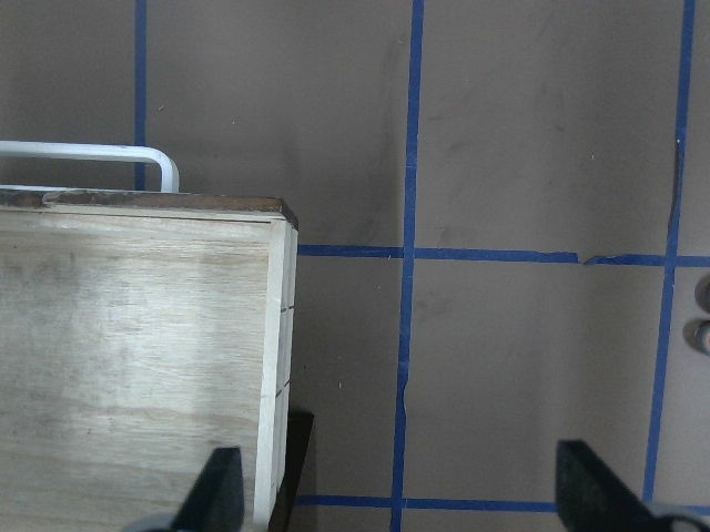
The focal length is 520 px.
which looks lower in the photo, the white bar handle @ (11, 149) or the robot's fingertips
the robot's fingertips
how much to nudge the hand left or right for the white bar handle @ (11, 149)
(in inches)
left 9.3
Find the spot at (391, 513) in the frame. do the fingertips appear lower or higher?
higher
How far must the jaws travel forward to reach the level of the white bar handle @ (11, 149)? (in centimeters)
18.2
